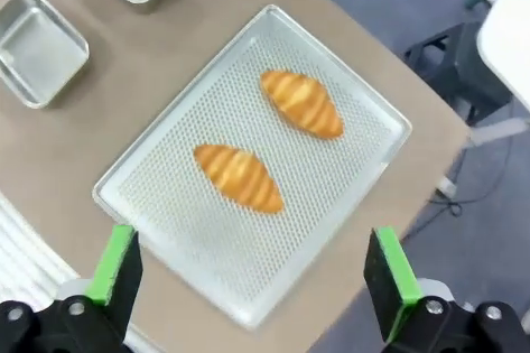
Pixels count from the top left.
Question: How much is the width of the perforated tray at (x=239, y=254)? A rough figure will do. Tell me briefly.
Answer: It measures about 41 cm.

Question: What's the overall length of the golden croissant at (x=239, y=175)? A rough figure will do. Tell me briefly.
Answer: Probably 13 cm.

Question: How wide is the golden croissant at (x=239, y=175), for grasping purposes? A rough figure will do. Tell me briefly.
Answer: Somewhere near 7 cm.

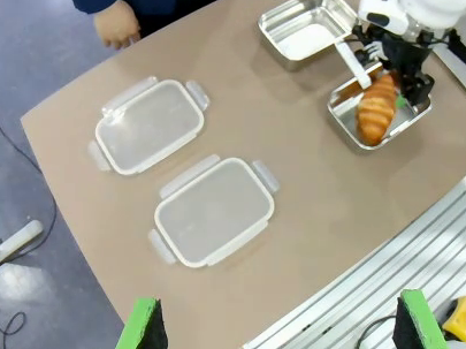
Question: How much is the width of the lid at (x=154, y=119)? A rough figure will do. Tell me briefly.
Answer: It measures about 21 cm.

